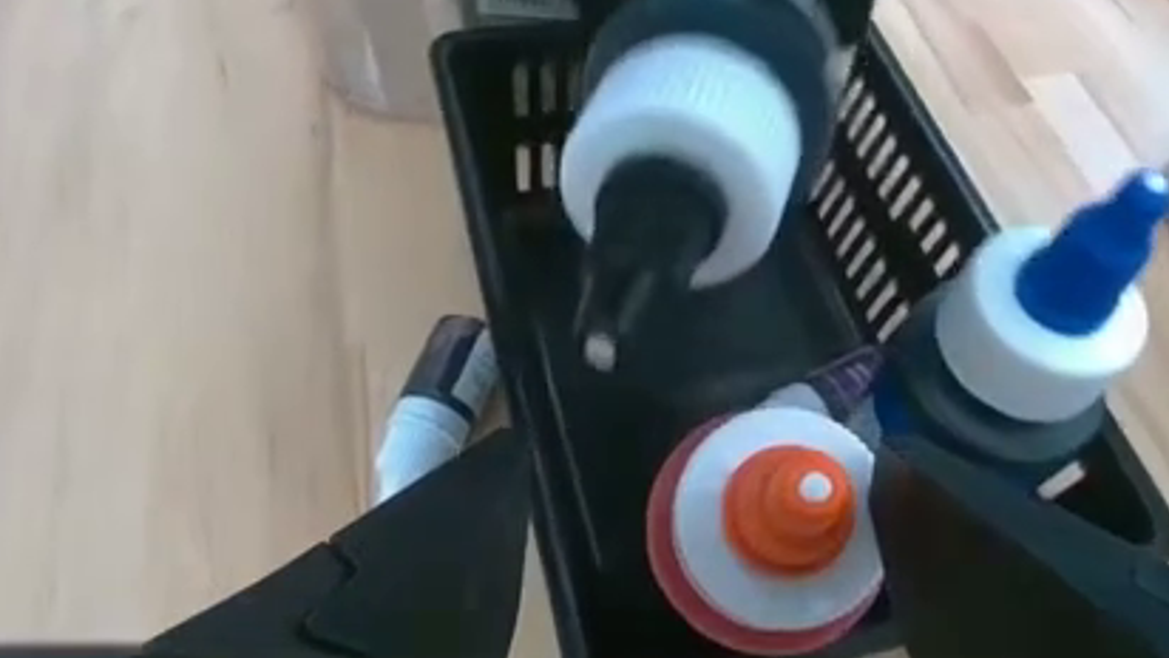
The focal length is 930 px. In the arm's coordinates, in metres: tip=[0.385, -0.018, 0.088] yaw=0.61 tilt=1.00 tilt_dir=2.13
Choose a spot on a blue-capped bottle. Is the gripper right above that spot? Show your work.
Blue-capped bottle: pixel (1017, 344)
Spot straight below the gripper: (714, 490)
Offset right in the image ≈ 0.045 m
Offset up in the image ≈ 0.025 m
Image right, in the arm's axes = (cos(yaw), sin(yaw)) = (cos(0.61), sin(0.61)) = (0.820, 0.573)
Image up, in the arm's axes = (-sin(yaw), cos(yaw)) = (-0.573, 0.820)
Move = offset right × image right + offset up × image up = 0.045 × (0.820, 0.573) + 0.025 × (-0.573, 0.820) = (0.023, 0.046) m
Goal = tip + move = (0.385, -0.018) + (0.023, 0.046) = (0.408, 0.028) m
Length of the move = √(0.023² + 0.046²) = 0.051 m
Lined up (within 0.02 m)? 0.051 ≥ 0.02, so no
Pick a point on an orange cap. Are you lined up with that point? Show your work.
Orange cap: pixel (790, 497)
Spot straight below the gripper: (714, 490)
Offset right in the image ≈ 0.009 m
Offset up in the image ≈ -0.004 m
Image right, in the arm's axes = (cos(yaw), sin(yaw)) = (cos(0.61), sin(0.61)) = (0.820, 0.573)
Image up, in the arm's axes = (-sin(yaw), cos(yaw)) = (-0.573, 0.820)
Move = offset right × image right + offset up × image up = 0.009 × (0.820, 0.573) + (-0.004) × (-0.573, 0.820) = (0.010, 0.002) m
Goal = tip + move = (0.385, -0.018) + (0.010, 0.002) = (0.395, -0.016) m
Length of the move = √(0.010² + 0.002²) = 0.010 m
Lined up (within 0.02 m)? 0.010 < 0.02, so yes
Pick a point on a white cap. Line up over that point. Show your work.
White cap: pixel (688, 103)
Spot straight below the gripper: (714, 490)
Offset right in the image ≈ -0.006 m
Offset up in the image ≈ 0.033 m
Image right, in the arm's axes = (cos(yaw), sin(yaw)) = (cos(0.61), sin(0.61)) = (0.820, 0.573)
Image up, in the arm's axes = (-sin(yaw), cos(yaw)) = (-0.573, 0.820)
Move = offset right × image right + offset up × image up = -0.006 × (0.820, 0.573) + 0.033 × (-0.573, 0.820) = (-0.024, 0.024) m
Goal = tip + move = (0.385, -0.018) + (-0.024, 0.024) = (0.361, 0.006) m
Length of the move = √((-0.024)² + 0.024²) = 0.034 m
Lined up already (within 0.02 m)? 0.034 ≥ 0.02, so no
